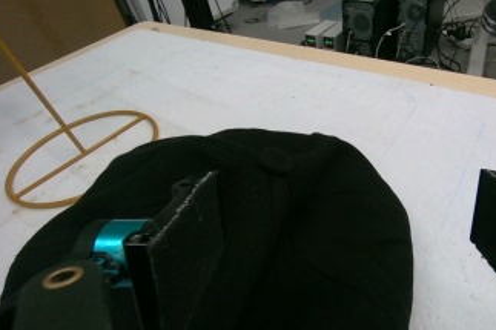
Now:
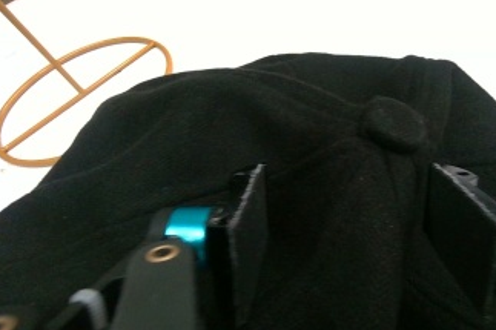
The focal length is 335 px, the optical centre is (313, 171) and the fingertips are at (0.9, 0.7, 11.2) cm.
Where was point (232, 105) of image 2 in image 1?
[191, 154]
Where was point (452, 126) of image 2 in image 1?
[328, 170]
